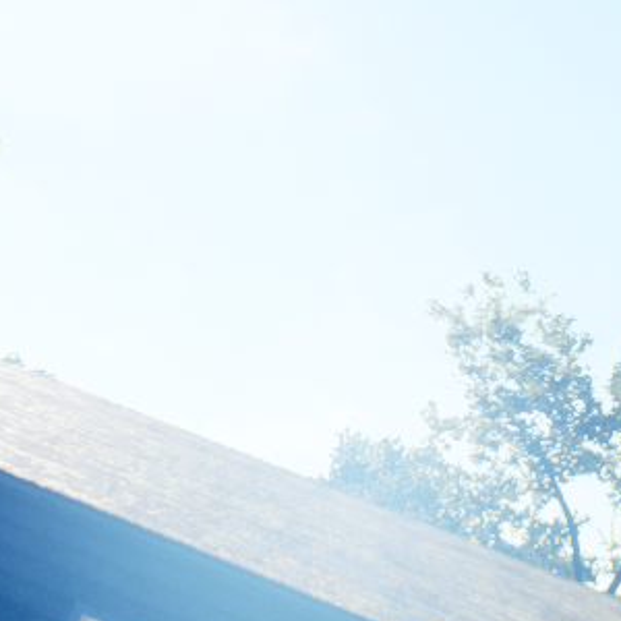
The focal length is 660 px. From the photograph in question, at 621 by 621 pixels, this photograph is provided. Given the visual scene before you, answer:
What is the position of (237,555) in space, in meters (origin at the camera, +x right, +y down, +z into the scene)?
(-0.70, 2.40, 6.11)

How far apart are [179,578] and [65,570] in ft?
4.15

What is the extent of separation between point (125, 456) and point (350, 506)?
4308mm

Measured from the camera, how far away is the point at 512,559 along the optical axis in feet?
38.4

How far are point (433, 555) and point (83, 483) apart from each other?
5.36 m

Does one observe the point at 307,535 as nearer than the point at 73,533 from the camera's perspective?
No

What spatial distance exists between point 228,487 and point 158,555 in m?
2.05

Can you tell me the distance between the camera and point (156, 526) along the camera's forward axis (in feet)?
20.1

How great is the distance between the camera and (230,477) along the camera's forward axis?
991cm

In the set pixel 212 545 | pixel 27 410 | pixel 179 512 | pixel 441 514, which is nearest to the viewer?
pixel 212 545

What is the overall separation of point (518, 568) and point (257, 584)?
6.89m

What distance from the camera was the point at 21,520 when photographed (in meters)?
7.30

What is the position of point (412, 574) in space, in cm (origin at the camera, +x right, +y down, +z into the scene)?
(127, 333, 787)

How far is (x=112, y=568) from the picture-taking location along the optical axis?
707cm

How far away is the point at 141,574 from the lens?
7049 millimetres

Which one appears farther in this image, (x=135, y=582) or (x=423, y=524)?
(x=423, y=524)

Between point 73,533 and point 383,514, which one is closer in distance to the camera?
point 73,533

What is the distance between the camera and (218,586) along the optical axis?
6997mm

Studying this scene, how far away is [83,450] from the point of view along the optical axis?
8200 millimetres

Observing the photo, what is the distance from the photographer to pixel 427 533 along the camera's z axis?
11285mm

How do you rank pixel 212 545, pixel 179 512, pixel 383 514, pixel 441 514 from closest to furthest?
pixel 212 545, pixel 179 512, pixel 383 514, pixel 441 514

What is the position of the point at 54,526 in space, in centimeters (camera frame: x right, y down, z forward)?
(-289, 251, 727)

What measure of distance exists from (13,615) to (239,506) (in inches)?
110
